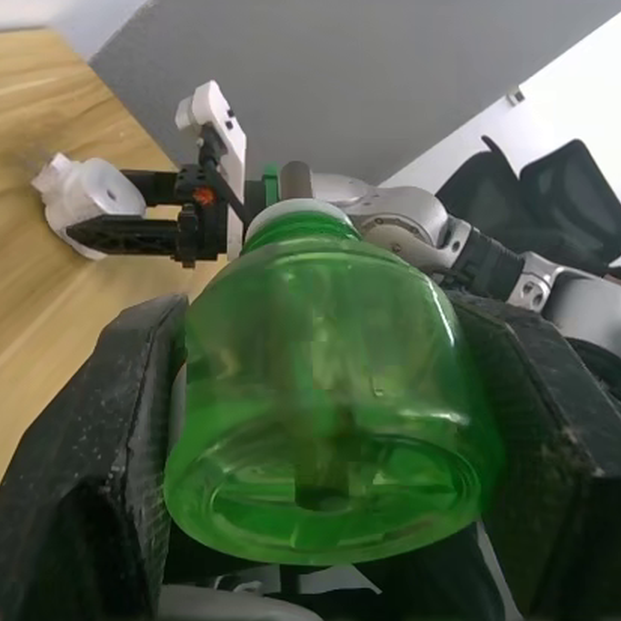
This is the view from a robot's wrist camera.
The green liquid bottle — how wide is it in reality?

3.7 centimetres.

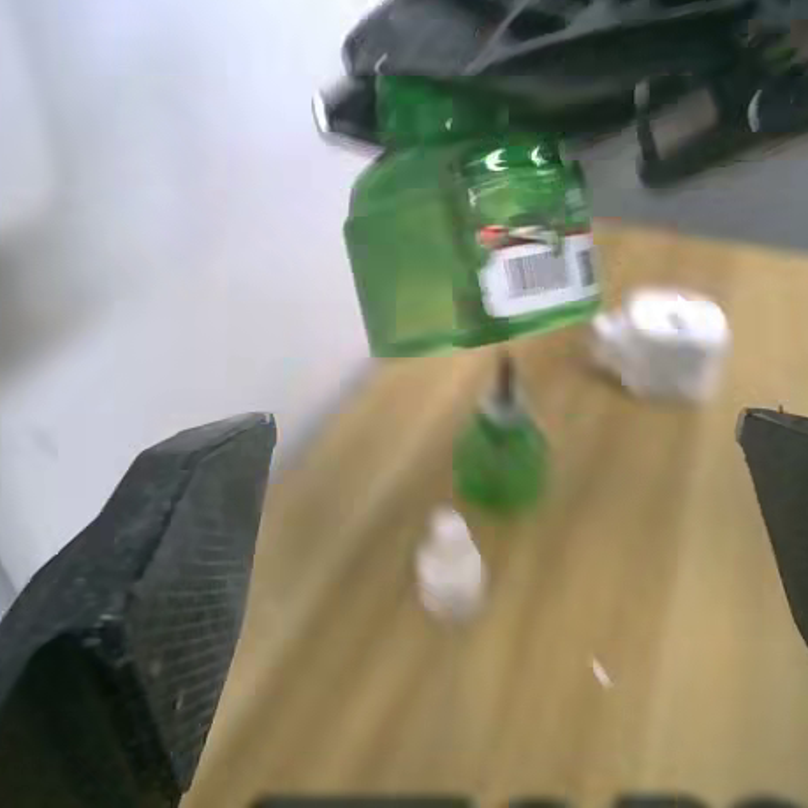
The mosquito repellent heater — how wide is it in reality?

7.4 centimetres.

